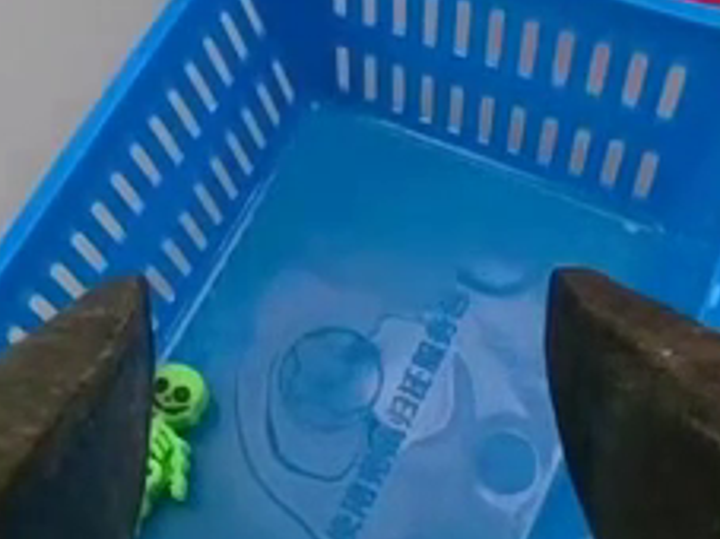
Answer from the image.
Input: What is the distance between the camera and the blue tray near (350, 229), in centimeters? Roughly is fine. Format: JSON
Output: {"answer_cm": 23}
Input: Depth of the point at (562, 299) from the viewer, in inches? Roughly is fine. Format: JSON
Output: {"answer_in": 4}
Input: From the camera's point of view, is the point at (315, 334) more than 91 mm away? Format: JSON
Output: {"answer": true}
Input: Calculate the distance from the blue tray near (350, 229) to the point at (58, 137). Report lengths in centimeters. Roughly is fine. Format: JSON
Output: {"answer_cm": 8}
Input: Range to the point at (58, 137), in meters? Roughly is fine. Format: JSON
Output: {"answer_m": 0.26}
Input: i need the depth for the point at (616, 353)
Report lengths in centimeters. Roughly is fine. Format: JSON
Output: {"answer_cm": 9}
